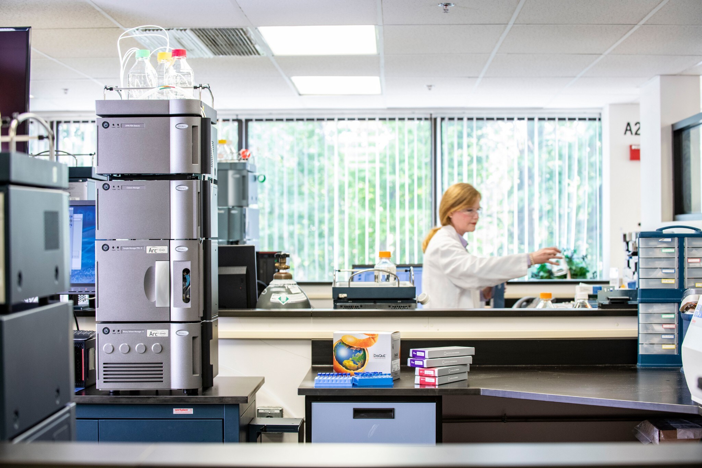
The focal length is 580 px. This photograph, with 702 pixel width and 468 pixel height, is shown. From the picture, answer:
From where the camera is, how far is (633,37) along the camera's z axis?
11.6ft

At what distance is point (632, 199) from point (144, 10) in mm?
4316

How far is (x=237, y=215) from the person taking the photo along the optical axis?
4746 mm

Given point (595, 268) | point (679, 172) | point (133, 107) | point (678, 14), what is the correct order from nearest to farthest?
point (133, 107), point (678, 14), point (679, 172), point (595, 268)

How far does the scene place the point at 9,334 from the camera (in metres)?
0.77

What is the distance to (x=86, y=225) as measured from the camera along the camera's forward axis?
225cm

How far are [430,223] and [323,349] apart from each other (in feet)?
11.0

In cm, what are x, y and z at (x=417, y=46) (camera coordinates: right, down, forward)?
(42, -119, 368)

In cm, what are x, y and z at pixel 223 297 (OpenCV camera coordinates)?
(-53, 27, 241)

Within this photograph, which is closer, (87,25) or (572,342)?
(572,342)

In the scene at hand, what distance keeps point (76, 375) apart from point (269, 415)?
0.73 metres

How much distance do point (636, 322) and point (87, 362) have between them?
2.06m

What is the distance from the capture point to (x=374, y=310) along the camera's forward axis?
90.5 inches

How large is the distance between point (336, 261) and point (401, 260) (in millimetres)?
622

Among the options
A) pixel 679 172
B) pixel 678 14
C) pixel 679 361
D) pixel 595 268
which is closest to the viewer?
pixel 679 361

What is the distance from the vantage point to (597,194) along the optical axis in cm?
546

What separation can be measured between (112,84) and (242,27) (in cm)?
180

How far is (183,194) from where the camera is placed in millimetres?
1769

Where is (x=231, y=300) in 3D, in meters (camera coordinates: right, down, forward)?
(-0.50, 0.28, 2.41)

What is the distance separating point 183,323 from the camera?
5.92ft

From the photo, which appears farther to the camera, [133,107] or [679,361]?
[679,361]

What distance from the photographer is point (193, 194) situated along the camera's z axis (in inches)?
69.8

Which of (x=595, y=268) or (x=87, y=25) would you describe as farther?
(x=595, y=268)
